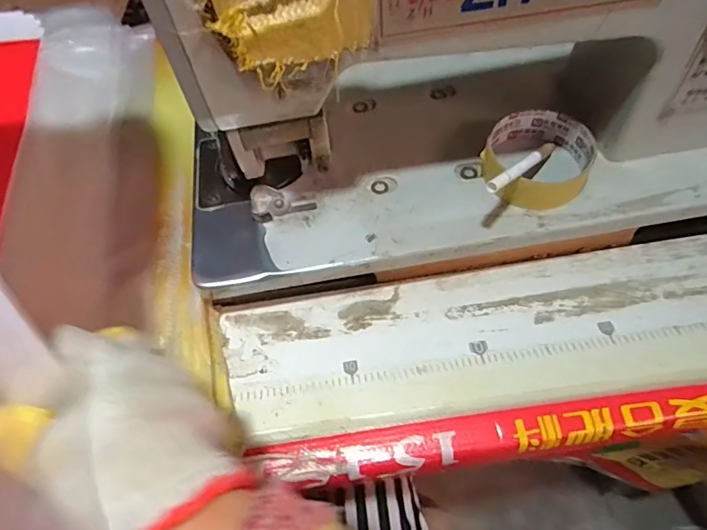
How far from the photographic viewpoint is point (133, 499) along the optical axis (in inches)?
7.11

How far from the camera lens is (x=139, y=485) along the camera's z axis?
0.183m

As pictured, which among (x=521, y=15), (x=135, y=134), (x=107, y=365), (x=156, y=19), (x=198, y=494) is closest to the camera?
(x=198, y=494)

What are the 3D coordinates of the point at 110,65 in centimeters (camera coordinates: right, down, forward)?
(-26.9, -22.1, 53.0)

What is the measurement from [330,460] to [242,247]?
17.0cm

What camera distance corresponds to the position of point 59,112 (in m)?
0.475

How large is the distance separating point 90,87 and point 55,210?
0.501 ft

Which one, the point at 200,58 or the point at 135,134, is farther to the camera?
the point at 135,134

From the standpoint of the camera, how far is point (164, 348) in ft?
1.179

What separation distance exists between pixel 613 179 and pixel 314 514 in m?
0.335

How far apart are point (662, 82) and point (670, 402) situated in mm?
225

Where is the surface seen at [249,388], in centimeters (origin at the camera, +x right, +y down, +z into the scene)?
(-7.9, 9.5, 36.8)

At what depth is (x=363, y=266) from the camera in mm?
367

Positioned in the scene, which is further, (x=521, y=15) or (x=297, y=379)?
(x=297, y=379)

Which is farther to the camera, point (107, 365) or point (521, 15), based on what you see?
point (521, 15)

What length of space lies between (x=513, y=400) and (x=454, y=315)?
0.260 ft

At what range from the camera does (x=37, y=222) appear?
0.411 meters

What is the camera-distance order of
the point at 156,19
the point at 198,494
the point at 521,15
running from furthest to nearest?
the point at 521,15
the point at 156,19
the point at 198,494

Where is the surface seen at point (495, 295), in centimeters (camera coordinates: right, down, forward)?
(11.8, 2.5, 40.1)

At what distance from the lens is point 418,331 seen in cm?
38.6

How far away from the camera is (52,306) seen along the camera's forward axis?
37.9 centimetres

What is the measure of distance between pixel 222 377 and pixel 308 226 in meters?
0.134

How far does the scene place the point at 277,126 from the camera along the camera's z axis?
1.103 feet
